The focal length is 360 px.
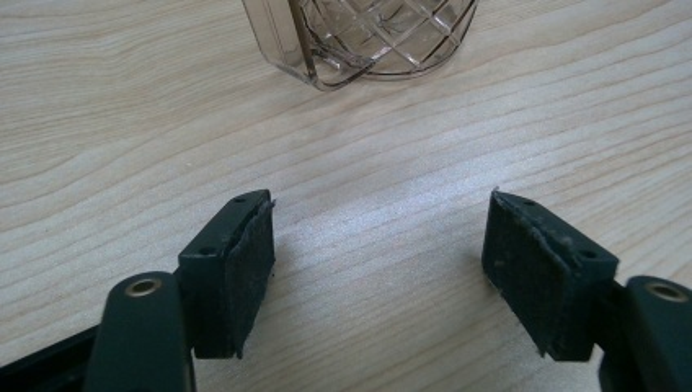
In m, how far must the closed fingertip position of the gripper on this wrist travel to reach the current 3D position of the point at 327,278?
0.025

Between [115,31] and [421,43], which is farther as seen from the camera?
[115,31]

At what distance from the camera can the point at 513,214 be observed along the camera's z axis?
0.079 m

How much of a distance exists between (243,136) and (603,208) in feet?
0.407

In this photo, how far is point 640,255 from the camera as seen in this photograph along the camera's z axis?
0.107 meters

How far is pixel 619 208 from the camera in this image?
0.115 meters

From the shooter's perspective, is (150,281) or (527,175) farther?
(527,175)

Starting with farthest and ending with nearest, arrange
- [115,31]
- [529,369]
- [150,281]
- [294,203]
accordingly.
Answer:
[115,31] → [294,203] → [529,369] → [150,281]

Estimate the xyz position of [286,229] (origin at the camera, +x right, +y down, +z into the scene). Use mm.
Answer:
(-19, 10, 110)

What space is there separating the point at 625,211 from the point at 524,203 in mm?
58

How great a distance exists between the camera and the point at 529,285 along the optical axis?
0.073m

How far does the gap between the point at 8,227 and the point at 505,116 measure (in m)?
0.171

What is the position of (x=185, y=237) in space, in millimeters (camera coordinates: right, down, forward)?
(-50, 13, 109)

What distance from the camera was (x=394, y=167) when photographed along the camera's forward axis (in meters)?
0.122

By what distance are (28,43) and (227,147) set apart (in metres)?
0.108

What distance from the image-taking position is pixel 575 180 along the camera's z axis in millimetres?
120

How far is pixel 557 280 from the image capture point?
2.55 inches

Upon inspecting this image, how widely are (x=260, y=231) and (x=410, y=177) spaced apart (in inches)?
2.28

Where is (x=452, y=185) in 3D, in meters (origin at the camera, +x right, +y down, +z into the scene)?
(0.036, -0.004, 0.118)

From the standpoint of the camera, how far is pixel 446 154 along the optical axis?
0.408ft

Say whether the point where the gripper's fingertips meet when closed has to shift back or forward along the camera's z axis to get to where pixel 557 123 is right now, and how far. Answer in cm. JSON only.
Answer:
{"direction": "forward", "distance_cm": 1.8}

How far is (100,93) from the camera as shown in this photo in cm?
13.7

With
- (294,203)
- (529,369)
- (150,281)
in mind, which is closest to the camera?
(150,281)

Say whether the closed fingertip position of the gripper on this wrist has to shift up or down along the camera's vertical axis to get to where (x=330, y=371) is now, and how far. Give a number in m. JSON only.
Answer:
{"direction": "down", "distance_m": 0.038}

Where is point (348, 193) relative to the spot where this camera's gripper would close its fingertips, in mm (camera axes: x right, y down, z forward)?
(-9, -8, 3)

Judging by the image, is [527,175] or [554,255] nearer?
[554,255]

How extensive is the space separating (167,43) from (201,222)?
90mm
